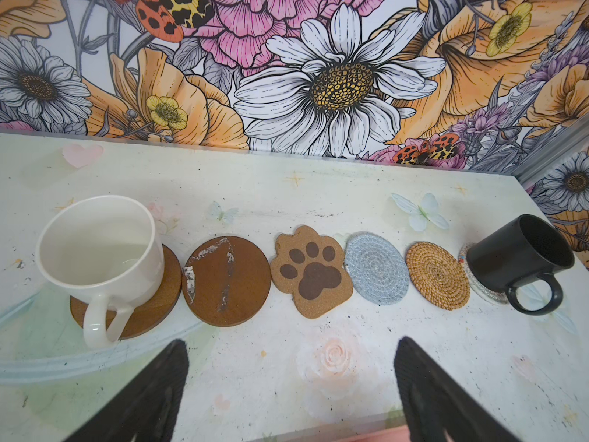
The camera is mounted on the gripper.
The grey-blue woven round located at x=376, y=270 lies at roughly 38.0 cm from the camera.
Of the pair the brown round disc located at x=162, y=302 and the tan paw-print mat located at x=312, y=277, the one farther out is the tan paw-print mat.
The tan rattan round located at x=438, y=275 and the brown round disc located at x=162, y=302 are 40.0 cm apart.
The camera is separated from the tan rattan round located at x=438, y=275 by 40.3 cm.
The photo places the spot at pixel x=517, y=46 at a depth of 39.1 cm.
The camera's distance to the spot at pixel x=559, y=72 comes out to 43.9 cm.
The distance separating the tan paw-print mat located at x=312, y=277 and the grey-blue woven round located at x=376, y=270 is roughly 10.4 cm.
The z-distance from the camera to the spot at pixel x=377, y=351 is 32.3 cm.
